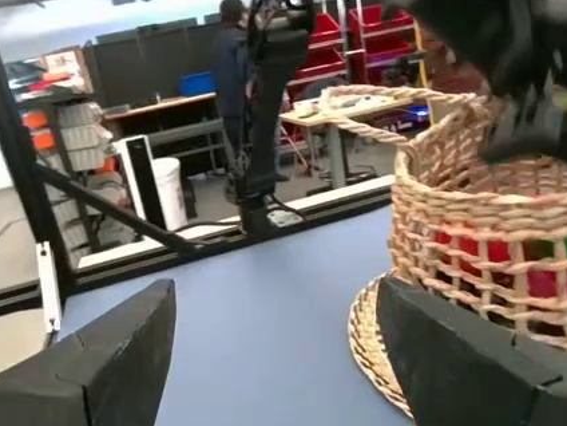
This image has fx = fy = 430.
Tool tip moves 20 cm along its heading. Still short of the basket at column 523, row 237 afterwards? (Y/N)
N
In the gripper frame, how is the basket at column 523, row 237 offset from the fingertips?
It's 0.184 m to the right, 0.056 m down and 0.171 m forward.
